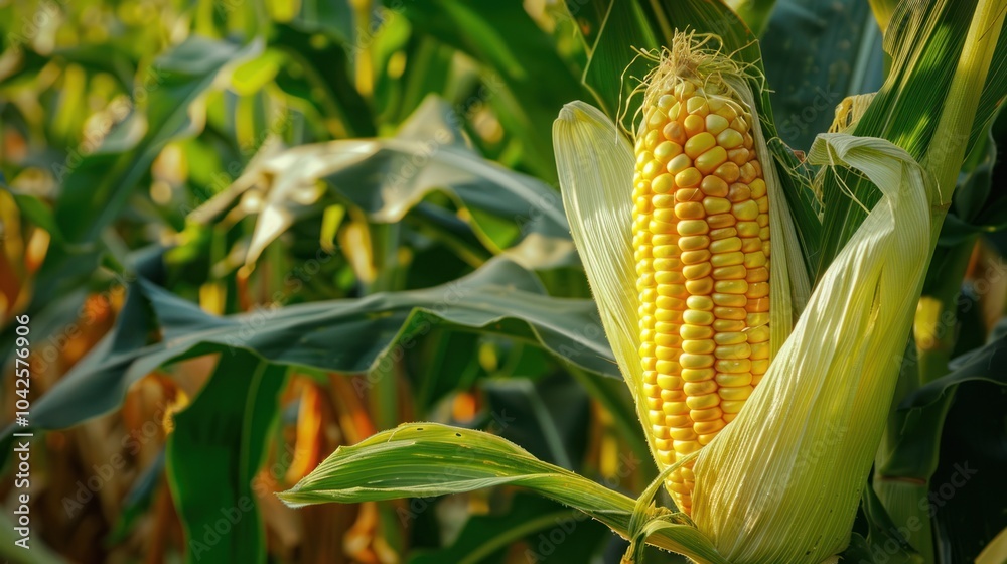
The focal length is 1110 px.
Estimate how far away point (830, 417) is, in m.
0.405
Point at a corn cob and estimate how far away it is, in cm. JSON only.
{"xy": [698, 259], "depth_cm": 41.8}
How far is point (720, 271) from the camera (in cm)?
41.9
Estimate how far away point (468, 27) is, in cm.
70.0
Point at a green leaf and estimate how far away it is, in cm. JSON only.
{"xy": [405, 187], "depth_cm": 71.7}
